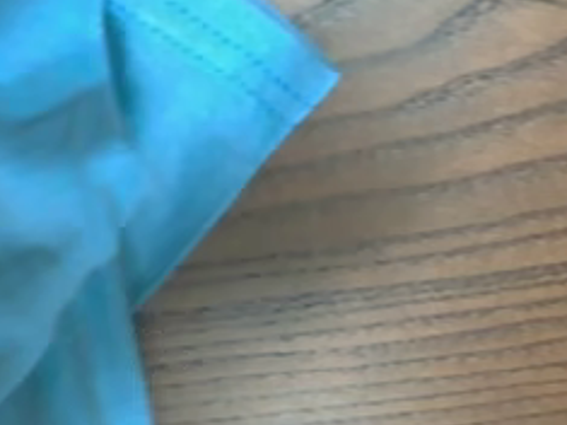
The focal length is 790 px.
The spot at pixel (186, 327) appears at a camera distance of 0.189m.
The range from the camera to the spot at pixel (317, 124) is 0.177m.
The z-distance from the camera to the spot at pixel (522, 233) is 0.193m.
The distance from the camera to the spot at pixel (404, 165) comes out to 0.183m.
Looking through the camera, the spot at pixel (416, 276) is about 0.193m away.
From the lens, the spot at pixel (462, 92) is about 0.178m away.
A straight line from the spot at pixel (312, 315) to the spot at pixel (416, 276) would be 0.027m long.
